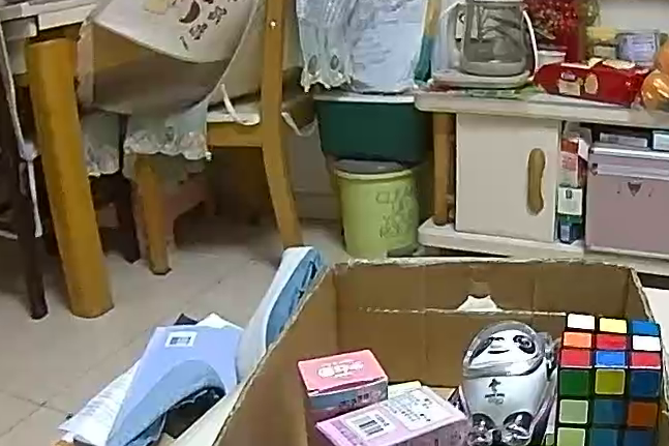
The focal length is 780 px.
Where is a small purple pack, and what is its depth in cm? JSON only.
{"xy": [416, 425], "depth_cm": 38.4}
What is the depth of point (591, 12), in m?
1.696
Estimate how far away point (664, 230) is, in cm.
152.8
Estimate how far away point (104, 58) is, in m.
1.482
